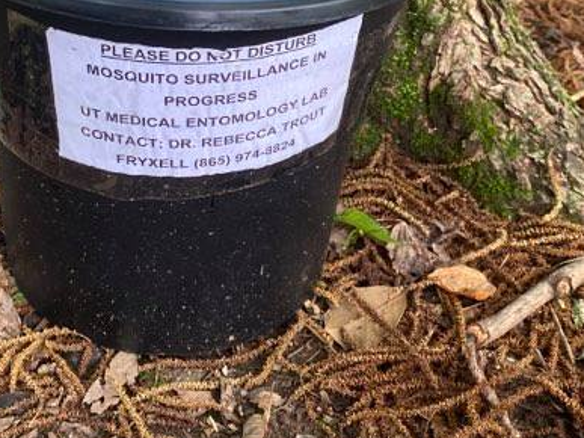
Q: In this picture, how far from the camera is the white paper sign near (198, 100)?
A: 73.8 cm
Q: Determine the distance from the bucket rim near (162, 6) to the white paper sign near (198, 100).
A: 7.5 cm
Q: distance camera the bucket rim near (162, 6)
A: 68.6 cm
